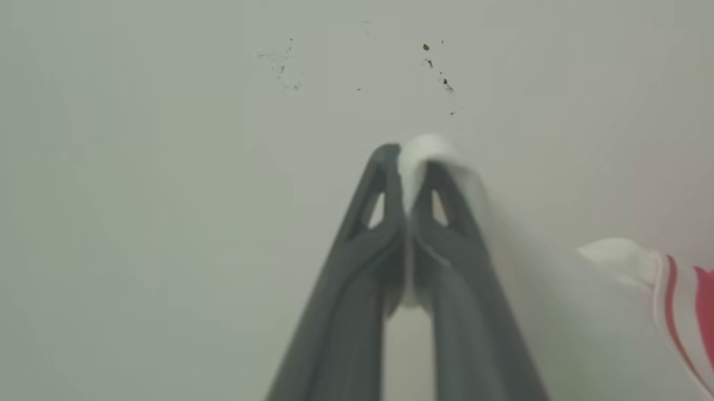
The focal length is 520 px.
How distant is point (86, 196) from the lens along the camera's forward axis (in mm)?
370

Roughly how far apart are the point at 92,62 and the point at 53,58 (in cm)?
2.6

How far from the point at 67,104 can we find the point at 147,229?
0.321 feet

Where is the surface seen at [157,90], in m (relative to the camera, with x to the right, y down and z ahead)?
(-0.132, -0.074, 0.356)

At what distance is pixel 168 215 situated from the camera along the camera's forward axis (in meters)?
0.37

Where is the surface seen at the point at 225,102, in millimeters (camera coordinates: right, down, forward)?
(-87, -67, 356)

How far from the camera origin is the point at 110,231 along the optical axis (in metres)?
0.37

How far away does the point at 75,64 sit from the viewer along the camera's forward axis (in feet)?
1.17

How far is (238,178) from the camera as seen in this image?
36.6 centimetres

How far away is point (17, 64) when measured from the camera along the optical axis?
35.8 cm

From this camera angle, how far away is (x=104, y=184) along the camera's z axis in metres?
0.37

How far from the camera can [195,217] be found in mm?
372

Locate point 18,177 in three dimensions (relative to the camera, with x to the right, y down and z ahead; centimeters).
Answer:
(-22.2, -1.7, 37.0)

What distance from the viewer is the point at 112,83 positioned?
1.170 feet
